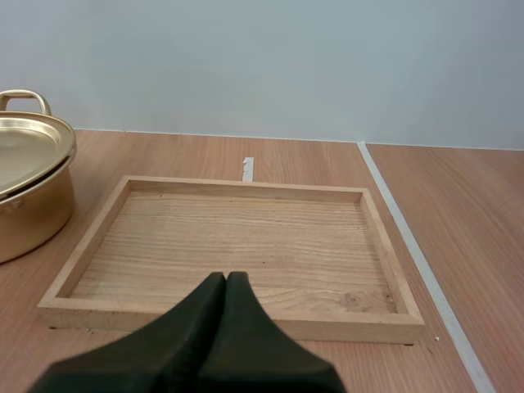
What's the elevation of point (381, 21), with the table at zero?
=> 0.162 meters
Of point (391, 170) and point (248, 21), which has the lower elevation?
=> Point (391, 170)
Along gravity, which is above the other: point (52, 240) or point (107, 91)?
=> Point (107, 91)
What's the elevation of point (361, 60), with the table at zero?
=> 0.117 meters
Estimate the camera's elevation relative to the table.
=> 0.214 meters
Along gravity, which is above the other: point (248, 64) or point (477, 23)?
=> Point (477, 23)
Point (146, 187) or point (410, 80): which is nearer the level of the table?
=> Point (146, 187)
